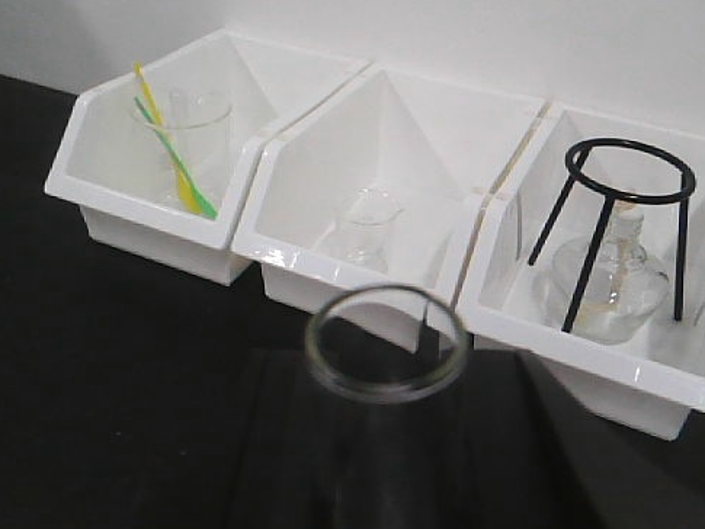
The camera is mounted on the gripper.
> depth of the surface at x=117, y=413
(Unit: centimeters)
roughly 44.2 cm
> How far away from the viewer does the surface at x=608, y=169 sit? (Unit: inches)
roughly 19.3 in
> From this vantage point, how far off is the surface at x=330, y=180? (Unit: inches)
roughly 22.2 in
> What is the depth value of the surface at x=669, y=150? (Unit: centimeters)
roughly 53.8 cm
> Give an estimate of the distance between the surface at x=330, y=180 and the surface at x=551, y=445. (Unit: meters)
roughly 0.486 m
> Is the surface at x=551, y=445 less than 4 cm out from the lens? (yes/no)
no
